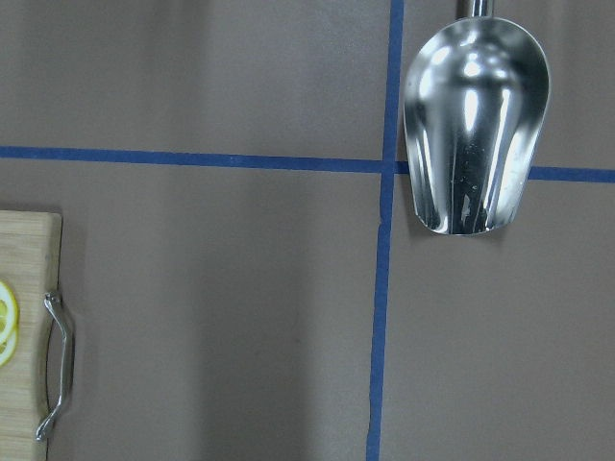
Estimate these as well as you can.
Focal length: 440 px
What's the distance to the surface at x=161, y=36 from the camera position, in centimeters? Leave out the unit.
36.1
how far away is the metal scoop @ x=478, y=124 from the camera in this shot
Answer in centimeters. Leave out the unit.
31.0
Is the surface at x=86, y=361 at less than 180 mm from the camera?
No
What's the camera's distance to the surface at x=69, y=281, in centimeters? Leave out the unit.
36.2
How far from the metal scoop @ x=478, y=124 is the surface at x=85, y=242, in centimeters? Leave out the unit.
31.6
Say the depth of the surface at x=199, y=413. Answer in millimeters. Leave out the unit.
351
